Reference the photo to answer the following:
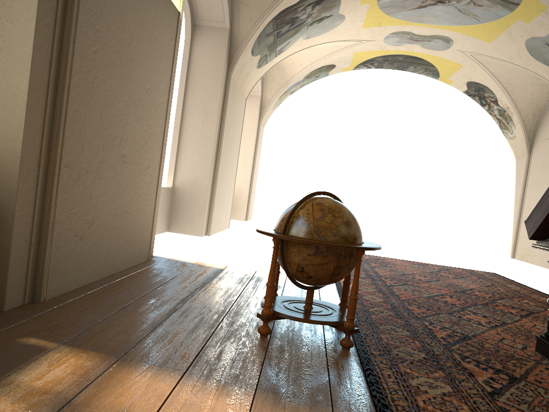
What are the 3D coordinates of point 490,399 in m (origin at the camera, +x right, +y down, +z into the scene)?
(1.63, 1.40, 3.60)

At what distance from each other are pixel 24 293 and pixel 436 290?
662 cm

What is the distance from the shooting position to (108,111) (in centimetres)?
549

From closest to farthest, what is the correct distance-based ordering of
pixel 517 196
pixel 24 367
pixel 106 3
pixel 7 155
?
1. pixel 24 367
2. pixel 7 155
3. pixel 106 3
4. pixel 517 196

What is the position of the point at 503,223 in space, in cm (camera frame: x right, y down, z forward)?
(1005, 37, 2089)

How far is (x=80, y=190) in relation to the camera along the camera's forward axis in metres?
5.10

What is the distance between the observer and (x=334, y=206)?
4.58 m

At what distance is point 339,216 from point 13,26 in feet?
10.9

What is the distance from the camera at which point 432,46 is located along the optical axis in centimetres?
1747

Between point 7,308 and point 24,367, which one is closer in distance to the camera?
point 24,367

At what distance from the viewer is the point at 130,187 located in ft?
21.3

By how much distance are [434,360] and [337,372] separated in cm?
113

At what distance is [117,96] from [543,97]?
57.8 ft

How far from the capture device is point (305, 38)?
15.1 m

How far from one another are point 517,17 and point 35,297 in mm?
14311

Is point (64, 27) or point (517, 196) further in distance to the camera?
point (517, 196)

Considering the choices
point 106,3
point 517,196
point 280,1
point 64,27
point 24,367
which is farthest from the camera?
point 517,196

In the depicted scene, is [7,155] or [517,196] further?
[517,196]

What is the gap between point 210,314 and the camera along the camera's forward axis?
5.00 m

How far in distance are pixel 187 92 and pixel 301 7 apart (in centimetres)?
382

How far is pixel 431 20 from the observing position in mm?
15192

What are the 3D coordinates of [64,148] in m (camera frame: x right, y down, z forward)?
(-2.04, -0.65, 4.63)

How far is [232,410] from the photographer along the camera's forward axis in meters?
2.93
